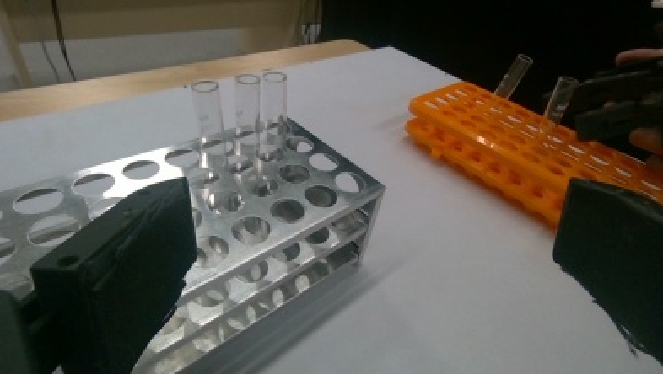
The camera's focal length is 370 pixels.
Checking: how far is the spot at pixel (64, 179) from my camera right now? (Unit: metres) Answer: 0.185 metres
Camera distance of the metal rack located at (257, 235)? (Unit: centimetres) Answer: 18.3 centimetres
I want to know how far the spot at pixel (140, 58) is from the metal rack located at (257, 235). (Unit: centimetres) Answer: 211.2 centimetres
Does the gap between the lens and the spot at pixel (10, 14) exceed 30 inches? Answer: yes
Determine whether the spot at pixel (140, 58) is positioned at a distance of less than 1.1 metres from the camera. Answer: no
